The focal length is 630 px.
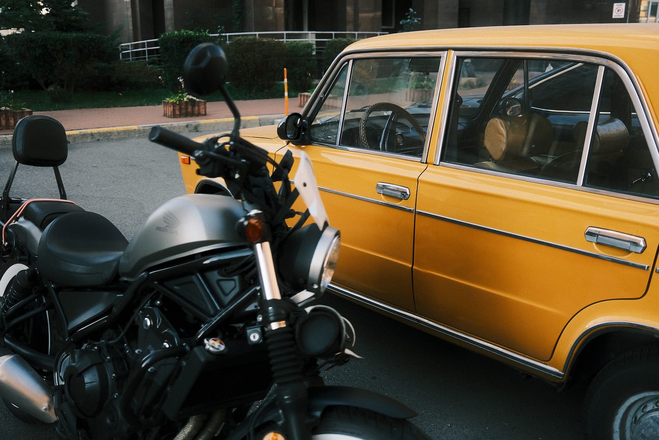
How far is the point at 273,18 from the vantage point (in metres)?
24.3

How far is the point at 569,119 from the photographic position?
3.20 m

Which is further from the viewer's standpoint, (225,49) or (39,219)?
(225,49)

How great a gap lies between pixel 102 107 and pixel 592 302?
1463cm

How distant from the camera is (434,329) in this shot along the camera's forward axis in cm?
338

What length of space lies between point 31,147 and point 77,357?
1255mm

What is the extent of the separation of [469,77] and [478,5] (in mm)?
26181

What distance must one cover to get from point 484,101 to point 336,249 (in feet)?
6.54

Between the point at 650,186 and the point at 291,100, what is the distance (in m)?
14.6

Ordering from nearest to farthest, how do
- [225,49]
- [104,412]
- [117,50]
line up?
[104,412]
[225,49]
[117,50]

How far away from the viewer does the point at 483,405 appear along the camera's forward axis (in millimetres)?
3438

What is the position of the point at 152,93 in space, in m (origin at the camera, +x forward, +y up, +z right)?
(18.50, 3.73, -5.24)

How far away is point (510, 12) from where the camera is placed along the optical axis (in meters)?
20.1

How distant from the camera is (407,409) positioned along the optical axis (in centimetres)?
201

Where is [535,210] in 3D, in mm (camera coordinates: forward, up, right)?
(2842, 43, 936)

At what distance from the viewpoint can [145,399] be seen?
2.28m

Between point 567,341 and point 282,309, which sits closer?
point 282,309

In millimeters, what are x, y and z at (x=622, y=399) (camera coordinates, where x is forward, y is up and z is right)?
(2641, -755, 1237)

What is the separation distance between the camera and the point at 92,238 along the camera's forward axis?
2.89m

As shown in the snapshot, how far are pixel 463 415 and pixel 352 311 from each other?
1.38 m

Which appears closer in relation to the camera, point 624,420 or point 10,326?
point 624,420

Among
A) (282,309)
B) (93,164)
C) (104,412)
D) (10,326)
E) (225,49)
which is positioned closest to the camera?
(282,309)

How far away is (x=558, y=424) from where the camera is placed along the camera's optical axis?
129 inches
